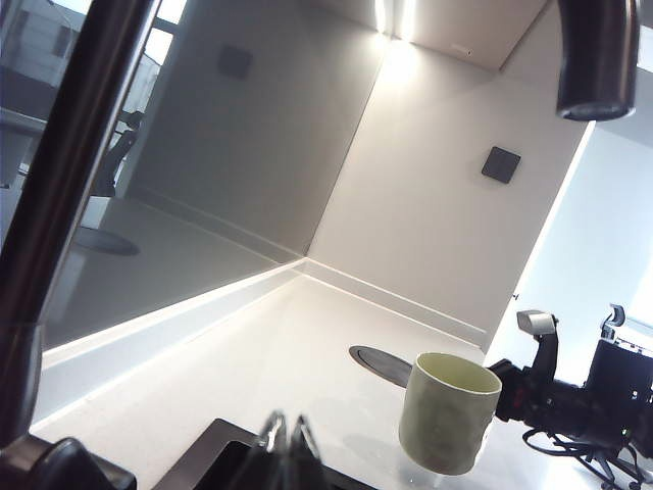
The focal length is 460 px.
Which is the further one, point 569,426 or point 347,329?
point 347,329

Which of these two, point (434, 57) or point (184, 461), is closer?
point (184, 461)

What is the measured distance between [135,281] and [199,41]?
0.245 m

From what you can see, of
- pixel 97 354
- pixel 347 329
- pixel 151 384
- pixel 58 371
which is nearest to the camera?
pixel 58 371

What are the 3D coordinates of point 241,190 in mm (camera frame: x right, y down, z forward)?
(-138, -82, 683)

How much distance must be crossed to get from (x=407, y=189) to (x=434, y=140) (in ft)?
0.526

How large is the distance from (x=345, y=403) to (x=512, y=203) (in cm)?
93.4

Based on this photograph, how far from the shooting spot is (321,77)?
866 millimetres

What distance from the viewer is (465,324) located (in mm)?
1366

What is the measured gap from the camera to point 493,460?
614 millimetres

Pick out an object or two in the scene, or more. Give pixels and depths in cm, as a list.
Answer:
- spout outlet (597, 61): 15.2 cm

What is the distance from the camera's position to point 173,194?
0.493 m

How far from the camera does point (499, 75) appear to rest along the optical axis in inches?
51.85

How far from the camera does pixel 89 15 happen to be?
0.597 ft

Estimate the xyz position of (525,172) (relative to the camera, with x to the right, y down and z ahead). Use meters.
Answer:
(0.543, -0.212, 1.324)

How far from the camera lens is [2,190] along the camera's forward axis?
0.910 feet

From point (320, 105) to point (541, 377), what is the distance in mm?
656

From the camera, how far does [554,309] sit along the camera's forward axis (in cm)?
396.5
